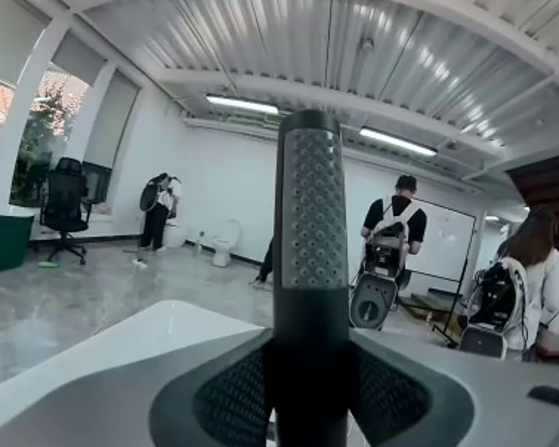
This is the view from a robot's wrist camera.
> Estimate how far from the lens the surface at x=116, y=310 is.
1.70 m.
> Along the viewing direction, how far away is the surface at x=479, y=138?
2.27 m.
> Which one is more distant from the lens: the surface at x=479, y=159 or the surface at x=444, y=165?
The surface at x=444, y=165.
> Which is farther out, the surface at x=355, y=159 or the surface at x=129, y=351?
The surface at x=355, y=159.
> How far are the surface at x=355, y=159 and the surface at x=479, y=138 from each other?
2.12 m.
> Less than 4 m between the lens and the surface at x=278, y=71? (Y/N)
Y.
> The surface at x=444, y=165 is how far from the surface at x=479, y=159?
0.73 m.
